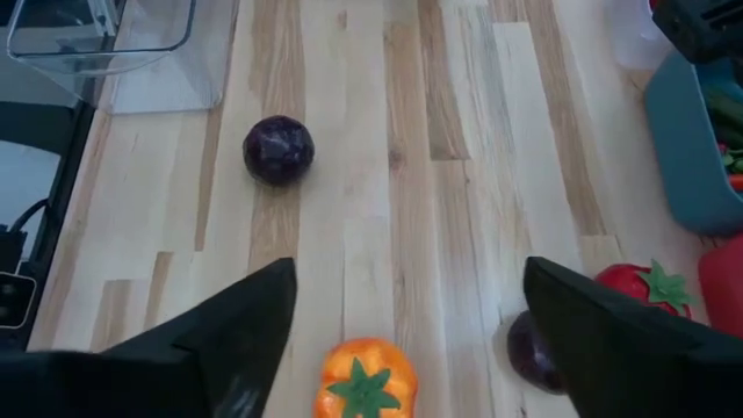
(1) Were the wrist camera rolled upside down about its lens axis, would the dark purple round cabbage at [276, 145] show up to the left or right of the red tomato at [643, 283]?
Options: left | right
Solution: right
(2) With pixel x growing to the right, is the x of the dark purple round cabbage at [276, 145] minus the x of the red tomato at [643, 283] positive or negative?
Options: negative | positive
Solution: negative
